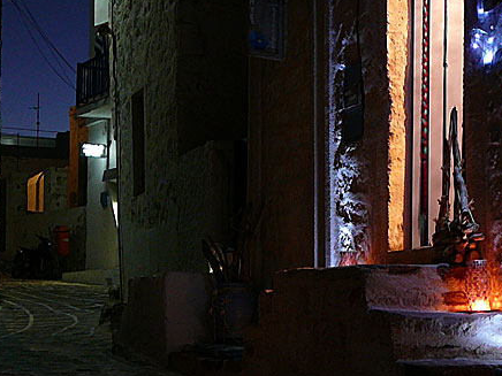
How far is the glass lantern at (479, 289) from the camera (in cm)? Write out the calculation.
Edge pixels: (476, 259), (478, 312)
Actual size: about 31.5 cm
Size in the image = sqrt((478 - 476)^2 + (312 - 259)^2) = 53 px
Focal length: about 880 px
Distance from the camera = focal length * actual size / size in the image = 880 * 31.5 / 53 = 523.0 cm
